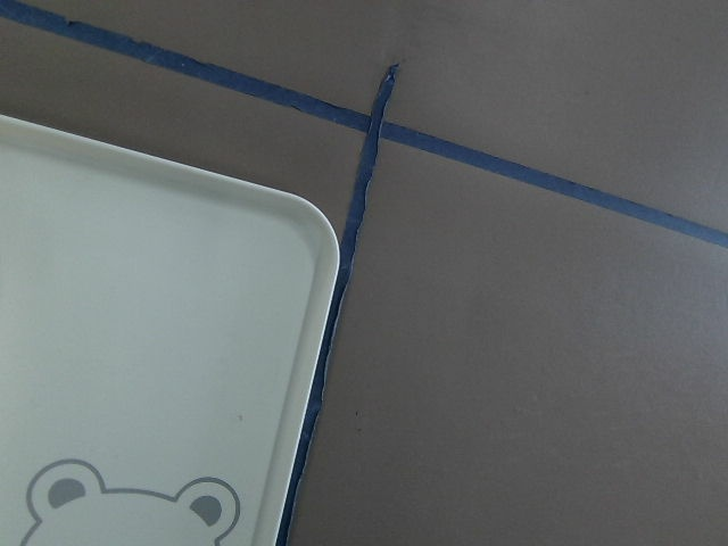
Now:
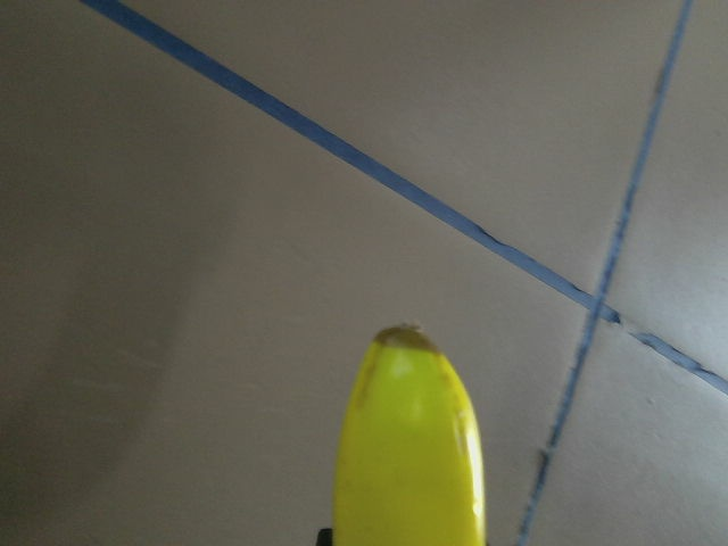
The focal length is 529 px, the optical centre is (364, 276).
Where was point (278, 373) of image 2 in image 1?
[648, 409]
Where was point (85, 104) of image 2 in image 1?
[491, 241]
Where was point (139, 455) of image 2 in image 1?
[571, 491]
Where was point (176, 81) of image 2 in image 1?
[542, 203]
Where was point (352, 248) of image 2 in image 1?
[681, 296]
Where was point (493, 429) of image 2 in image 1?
out of view
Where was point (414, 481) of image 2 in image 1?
out of view
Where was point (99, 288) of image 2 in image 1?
[525, 375]
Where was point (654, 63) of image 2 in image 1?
out of view
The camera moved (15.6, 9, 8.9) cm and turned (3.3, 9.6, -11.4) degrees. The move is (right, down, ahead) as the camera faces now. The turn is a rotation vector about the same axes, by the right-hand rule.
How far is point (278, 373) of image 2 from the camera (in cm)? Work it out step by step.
In image 1: (648, 409)
Lens distortion: small
Corrected for the turn = (648, 409) rotated by (-3.3, -9.6, 11.4) degrees = (515, 474)
Disparity in x = 515 − 278 = 237 px
Pixels from centre = 515 − 364 = 151 px
Depth = (focal length × move right − pixels from centre × move ahead) / disparity = (529 × 15.6 − 151 × 8.9) / 237 = (8252.4 − 1343.9) / 237 = 6908.5 / 237 = 29.1 cm
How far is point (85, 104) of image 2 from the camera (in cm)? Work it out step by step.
In image 1: (491, 241)
Lens distortion: small
Corrected for the turn = (491, 241) rotated by (-3.3, -9.6, 11.4) degrees = (402, 288)
Disparity in x = 402 − 85 = 317 px
Pixels from centre = 402 − 364 = 38 px
Depth = (focal length × move right − pixels from centre × move ahead) / disparity = (529 × 15.6 − 38 × 8.9) / 317 = (8252.4 − 338.2) / 317 = 7914.2 / 317 = 25.0 cm
